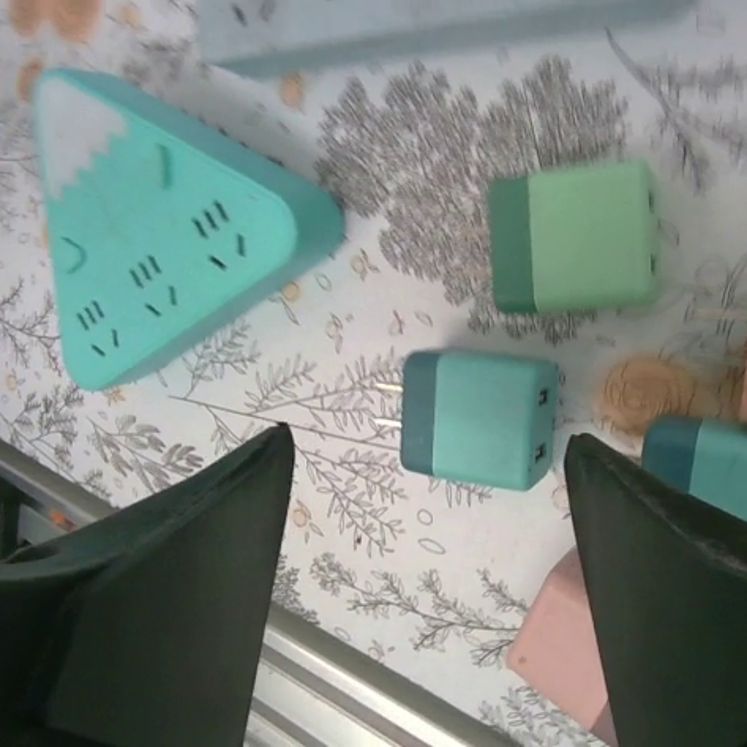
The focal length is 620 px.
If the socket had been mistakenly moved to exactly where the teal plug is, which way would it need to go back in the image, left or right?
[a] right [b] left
[b]

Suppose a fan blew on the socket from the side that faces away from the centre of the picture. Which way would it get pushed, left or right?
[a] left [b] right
[b]

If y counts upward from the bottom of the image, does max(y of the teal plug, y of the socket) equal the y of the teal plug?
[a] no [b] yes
[a]

